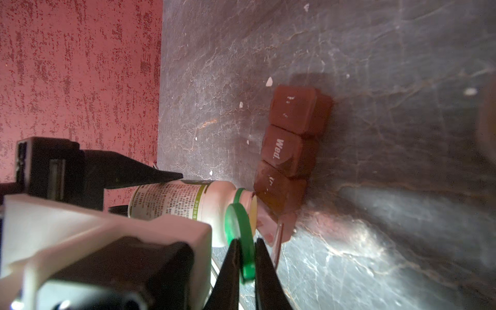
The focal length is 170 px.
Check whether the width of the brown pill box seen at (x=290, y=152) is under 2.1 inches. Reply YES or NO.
YES
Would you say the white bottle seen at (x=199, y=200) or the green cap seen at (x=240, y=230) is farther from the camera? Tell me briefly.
the white bottle
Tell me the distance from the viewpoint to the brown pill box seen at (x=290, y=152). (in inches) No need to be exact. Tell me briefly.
5 inches or so.
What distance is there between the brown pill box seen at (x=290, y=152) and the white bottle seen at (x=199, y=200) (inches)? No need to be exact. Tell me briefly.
Just about 3 inches.
